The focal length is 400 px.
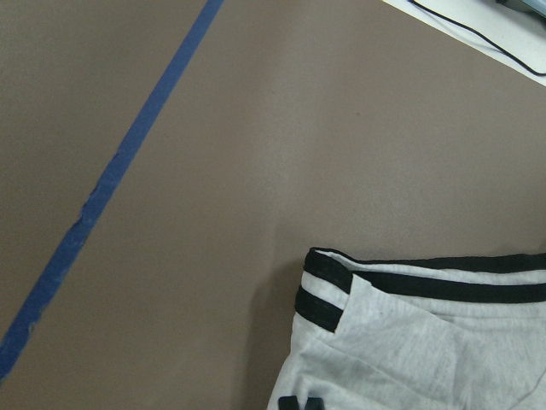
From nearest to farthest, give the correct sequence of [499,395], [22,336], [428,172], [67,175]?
[22,336]
[67,175]
[499,395]
[428,172]

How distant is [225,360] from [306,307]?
48mm

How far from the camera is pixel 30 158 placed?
0.679ft

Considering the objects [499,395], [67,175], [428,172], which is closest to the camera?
[67,175]

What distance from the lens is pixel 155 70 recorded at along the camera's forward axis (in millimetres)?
244

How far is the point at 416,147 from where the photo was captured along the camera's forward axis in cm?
28.0

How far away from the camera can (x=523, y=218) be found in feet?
0.931

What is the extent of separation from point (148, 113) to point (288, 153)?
0.088 metres

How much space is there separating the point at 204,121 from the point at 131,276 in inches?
3.95

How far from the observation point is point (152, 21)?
0.840 ft

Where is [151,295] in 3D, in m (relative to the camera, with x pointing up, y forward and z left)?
(-0.044, 0.200, 0.061)

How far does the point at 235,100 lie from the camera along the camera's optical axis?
253 millimetres

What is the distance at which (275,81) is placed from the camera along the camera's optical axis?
266 mm

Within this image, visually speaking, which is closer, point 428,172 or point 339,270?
point 339,270

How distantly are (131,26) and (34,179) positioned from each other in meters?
0.115

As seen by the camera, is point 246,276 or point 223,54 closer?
point 246,276

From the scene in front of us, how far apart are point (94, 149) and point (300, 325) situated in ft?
0.477

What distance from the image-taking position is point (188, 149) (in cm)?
23.2

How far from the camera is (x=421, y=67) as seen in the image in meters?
0.308

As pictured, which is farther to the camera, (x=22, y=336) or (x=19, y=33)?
(x=19, y=33)

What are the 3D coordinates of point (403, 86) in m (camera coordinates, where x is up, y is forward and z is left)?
(0.090, 0.296, -0.097)

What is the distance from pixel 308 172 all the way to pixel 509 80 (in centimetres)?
21.1

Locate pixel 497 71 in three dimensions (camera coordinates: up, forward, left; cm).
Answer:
(11.4, 33.0, -18.7)
